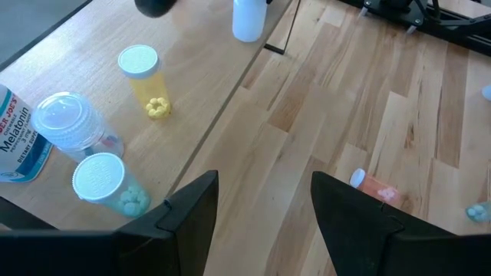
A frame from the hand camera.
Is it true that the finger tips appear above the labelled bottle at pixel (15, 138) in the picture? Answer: No.
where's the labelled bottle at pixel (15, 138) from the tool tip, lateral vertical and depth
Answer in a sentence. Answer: From the current fingertip position, the labelled bottle at pixel (15, 138) is reached by moving 162mm to the left, 2mm up and 55mm forward.
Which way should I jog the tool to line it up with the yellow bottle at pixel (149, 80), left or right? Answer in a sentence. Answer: To bring the tool in line with the yellow bottle at pixel (149, 80), nudge it left.
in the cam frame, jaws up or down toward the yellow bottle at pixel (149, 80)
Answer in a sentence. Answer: To be aimed dead at the yellow bottle at pixel (149, 80), I should move in my camera view up.
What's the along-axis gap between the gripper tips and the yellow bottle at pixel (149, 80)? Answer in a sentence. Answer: In the pointing direction, the distance still to close between the jaws and the yellow bottle at pixel (149, 80) is 81mm.
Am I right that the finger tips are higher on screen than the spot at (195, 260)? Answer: Yes.
